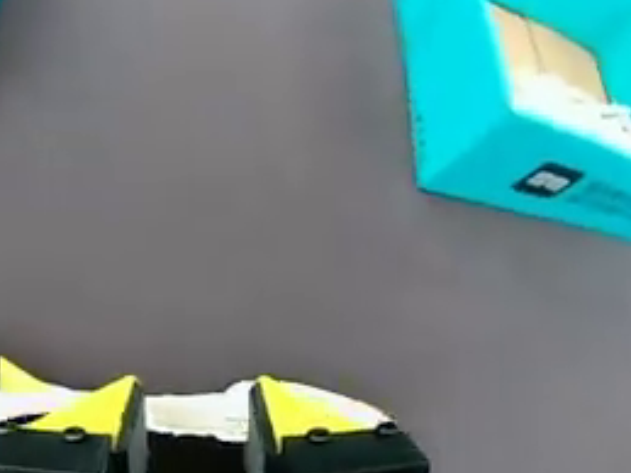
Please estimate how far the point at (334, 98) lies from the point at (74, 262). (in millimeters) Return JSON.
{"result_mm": 268}

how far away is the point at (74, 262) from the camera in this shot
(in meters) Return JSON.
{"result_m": 0.332}

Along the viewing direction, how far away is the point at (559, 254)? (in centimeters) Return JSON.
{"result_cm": 50.8}

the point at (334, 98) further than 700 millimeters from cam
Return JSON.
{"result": false}

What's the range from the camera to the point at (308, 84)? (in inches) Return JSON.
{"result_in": 17.8}

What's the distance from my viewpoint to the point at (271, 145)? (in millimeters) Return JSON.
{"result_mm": 419}

